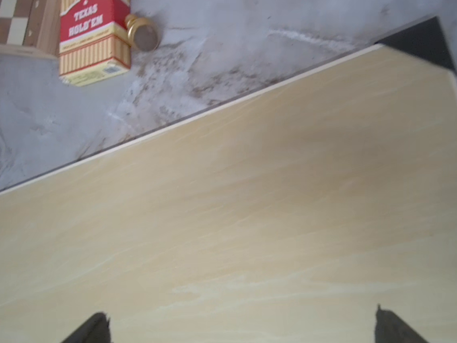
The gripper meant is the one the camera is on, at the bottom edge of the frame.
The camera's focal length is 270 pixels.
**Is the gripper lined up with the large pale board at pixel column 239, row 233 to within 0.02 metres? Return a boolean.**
false

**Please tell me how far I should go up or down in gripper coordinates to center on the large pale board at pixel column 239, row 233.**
0.032 metres down

